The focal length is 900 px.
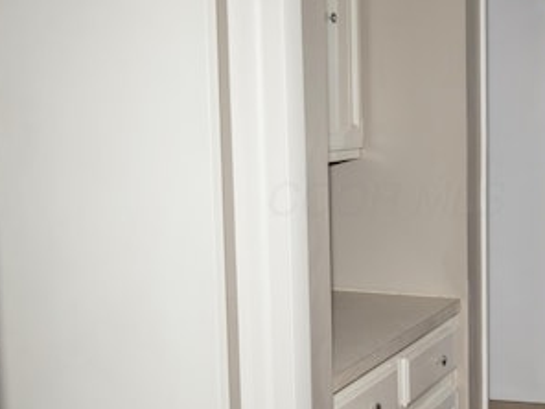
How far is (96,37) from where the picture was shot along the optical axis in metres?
1.65

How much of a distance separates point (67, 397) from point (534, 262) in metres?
2.96

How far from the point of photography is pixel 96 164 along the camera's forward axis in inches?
66.1

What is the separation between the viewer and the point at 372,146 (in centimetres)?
281

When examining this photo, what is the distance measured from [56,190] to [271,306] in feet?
1.49

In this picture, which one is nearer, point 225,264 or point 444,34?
point 225,264

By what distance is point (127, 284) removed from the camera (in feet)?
5.49

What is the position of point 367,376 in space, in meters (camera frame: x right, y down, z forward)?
(0.23, 0.41, 2.15)

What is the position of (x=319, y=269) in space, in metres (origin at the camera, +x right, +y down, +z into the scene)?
(0.09, 0.12, 1.72)

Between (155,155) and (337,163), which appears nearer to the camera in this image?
(155,155)

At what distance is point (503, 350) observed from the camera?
435cm

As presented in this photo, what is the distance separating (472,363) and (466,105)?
811 mm

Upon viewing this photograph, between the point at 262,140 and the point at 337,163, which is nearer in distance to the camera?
the point at 262,140

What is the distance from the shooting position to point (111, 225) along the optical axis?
5.50 feet

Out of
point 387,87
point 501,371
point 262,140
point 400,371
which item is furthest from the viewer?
point 501,371

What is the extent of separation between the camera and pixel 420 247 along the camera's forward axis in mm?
2768

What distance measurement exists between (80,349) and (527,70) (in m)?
3.03

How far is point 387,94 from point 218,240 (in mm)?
1332

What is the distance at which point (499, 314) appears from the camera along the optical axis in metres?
4.34

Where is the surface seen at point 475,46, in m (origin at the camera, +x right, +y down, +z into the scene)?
(0.62, -0.48, 2.70)

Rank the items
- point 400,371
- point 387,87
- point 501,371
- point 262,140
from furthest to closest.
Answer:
point 501,371 > point 387,87 > point 400,371 > point 262,140

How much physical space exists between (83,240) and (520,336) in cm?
308

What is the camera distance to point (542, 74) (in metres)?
4.13
